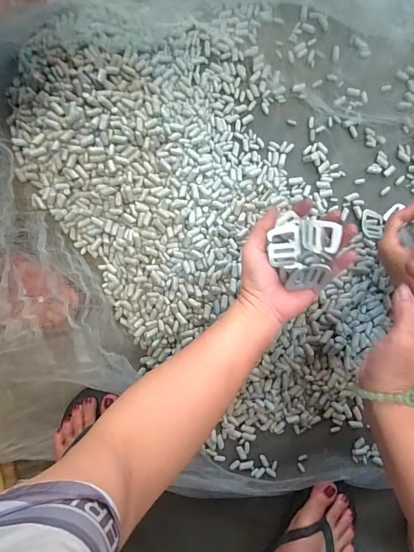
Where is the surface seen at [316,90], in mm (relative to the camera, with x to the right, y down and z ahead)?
(159, -269, 518)

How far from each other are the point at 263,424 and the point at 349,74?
0.520 m

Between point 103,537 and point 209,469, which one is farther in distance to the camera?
point 209,469

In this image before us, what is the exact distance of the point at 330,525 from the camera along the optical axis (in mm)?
478

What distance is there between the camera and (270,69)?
0.515 m

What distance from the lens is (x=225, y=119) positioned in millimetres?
523

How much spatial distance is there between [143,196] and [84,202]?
84mm

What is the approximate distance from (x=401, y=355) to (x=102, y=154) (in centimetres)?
42.7

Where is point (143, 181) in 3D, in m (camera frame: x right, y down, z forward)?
(-0.086, -0.129, 0.504)

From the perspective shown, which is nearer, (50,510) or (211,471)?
(50,510)

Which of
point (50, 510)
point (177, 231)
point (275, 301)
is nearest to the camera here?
point (50, 510)

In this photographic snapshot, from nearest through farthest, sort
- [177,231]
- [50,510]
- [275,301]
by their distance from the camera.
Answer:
[50,510], [275,301], [177,231]

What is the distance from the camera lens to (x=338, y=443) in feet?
1.674

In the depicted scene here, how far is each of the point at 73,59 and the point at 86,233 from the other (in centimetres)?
22.3

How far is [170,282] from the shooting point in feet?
1.627

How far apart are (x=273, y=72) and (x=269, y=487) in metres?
0.581

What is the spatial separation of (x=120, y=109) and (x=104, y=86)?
0.034 meters

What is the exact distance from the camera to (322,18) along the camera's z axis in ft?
1.689

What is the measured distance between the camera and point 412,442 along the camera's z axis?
0.298 m

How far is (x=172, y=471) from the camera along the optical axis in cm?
30.5

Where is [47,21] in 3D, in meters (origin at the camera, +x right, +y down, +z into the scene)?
(-0.218, -0.348, 0.516)

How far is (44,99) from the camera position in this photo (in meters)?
0.491

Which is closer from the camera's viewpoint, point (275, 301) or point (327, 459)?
point (275, 301)
